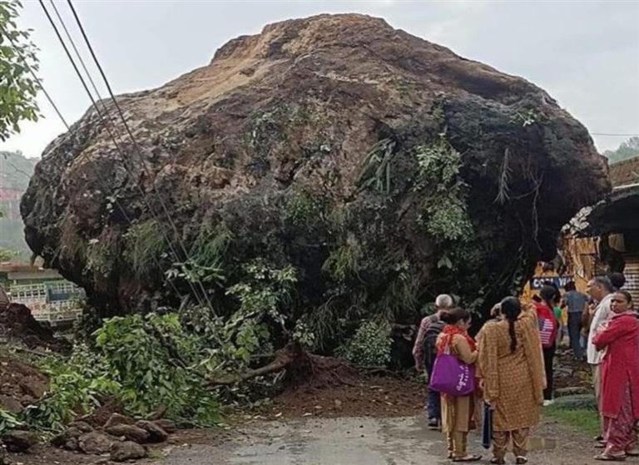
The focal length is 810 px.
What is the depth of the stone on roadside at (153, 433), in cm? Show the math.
Endpoints: (143, 420), (161, 442)
Actual size ~ 29.5 cm
Apparent size = sqrt((161 - 143)**2 + (442 - 420)**2) = 28 px
Depth = focal length * actual size / apparent size = 810 * 29.5 / 28 = 853.4 cm
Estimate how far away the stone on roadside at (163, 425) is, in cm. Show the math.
Endpoints: (155, 420), (174, 433)
Actual size ~ 25.1 cm
Apparent size = sqrt((174 - 155)**2 + (433 - 420)**2) = 23 px
Depth = focal length * actual size / apparent size = 810 * 25.1 / 23 = 884.0 cm
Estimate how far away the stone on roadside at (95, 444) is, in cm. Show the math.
Endpoints: (77, 441), (113, 444)
Actual size ~ 33.7 cm
Apparent size = sqrt((113 - 77)**2 + (444 - 441)**2) = 36 px
Depth = focal length * actual size / apparent size = 810 * 33.7 / 36 = 758.3 cm
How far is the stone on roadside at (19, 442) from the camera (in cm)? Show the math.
Endpoints: (0, 439), (39, 440)
Actual size ~ 36.4 cm
Apparent size = sqrt((39 - 0)**2 + (440 - 439)**2) = 39 px
Depth = focal length * actual size / apparent size = 810 * 36.4 / 39 = 756.0 cm
